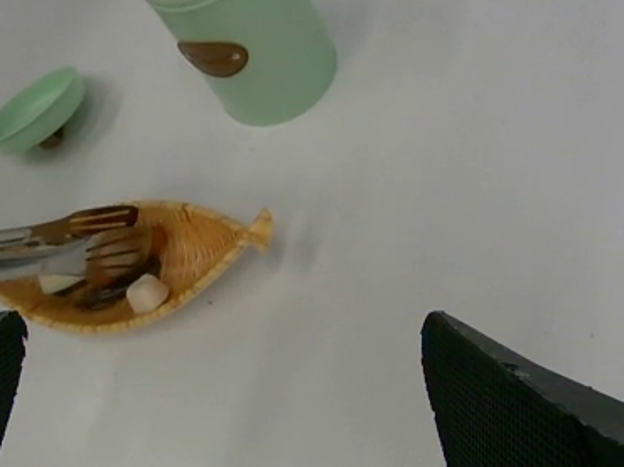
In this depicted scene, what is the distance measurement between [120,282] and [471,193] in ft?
0.870

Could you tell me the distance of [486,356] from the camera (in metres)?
0.117

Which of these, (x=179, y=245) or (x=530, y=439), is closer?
(x=530, y=439)

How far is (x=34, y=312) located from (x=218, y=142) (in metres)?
0.204

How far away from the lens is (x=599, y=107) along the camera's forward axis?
1.484 feet

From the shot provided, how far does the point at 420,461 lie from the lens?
1.279ft

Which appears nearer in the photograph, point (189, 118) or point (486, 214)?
point (486, 214)

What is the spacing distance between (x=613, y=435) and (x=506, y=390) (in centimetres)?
2.3

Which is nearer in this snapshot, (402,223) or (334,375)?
(334,375)

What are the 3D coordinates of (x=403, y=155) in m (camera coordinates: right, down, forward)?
(0.065, -0.056, 0.486)

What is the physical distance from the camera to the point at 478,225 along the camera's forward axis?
0.443 metres

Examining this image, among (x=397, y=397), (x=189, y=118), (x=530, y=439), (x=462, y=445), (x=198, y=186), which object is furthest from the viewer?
(x=189, y=118)

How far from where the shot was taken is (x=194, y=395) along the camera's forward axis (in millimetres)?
455

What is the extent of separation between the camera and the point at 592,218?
1.383 feet

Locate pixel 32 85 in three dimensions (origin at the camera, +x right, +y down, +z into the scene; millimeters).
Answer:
(-288, -153, 651)

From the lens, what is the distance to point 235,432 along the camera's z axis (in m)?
0.434

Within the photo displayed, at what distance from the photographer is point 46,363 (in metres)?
0.510

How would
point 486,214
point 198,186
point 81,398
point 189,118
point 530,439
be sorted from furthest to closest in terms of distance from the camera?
point 189,118 → point 198,186 → point 81,398 → point 486,214 → point 530,439

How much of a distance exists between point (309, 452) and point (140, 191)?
268mm

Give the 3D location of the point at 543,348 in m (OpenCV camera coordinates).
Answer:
(0.132, 0.066, 0.397)

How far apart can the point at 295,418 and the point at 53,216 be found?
30.6 cm

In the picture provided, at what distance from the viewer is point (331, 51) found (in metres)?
0.532

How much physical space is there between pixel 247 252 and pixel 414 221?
12.4cm
